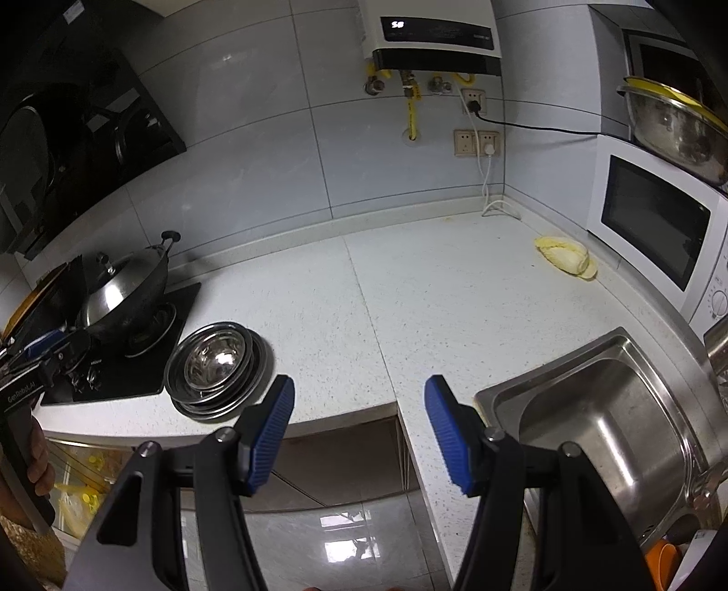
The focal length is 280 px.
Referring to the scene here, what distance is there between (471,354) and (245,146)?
714 millimetres

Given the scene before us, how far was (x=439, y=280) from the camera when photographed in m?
0.577

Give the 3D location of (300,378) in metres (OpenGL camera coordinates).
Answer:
(-0.096, -0.115, -0.433)

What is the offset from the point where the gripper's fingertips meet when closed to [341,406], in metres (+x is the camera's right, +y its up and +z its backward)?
(-0.028, -0.107, -0.256)

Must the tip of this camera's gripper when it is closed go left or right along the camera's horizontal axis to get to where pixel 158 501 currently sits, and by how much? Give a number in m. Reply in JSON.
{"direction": "left", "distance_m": 0.054}

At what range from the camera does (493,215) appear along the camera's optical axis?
0.799 m

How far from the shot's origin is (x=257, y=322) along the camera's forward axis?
556 mm

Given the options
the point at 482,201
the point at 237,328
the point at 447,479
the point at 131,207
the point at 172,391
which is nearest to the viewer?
the point at 447,479

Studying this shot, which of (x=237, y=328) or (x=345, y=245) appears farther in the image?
(x=345, y=245)

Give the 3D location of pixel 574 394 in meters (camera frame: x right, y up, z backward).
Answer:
(0.377, -0.155, -0.369)

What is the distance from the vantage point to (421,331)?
1.562 ft

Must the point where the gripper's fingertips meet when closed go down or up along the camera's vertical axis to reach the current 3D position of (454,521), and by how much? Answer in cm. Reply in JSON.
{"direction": "down", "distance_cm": 20.8}

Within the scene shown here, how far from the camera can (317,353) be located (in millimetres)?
471

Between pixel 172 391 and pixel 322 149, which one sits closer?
pixel 172 391

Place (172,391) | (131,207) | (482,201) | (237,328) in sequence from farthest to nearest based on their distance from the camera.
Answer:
(482,201) → (131,207) → (237,328) → (172,391)

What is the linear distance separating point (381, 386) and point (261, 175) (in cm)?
61.8

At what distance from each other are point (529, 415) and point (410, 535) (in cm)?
78.9

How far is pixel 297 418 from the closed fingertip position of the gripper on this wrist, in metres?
0.293

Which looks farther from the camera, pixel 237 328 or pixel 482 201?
pixel 482 201

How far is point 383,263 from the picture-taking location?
0.656m

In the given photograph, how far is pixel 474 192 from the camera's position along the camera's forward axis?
80.5 centimetres

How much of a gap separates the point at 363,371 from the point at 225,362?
0.249 metres

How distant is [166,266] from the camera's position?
1.837 feet

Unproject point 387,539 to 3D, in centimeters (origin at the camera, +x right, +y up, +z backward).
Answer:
(9.9, -85.5, -75.9)

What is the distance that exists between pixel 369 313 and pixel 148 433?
1.605ft

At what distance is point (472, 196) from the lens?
2.662ft

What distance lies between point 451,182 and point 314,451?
2.660 feet
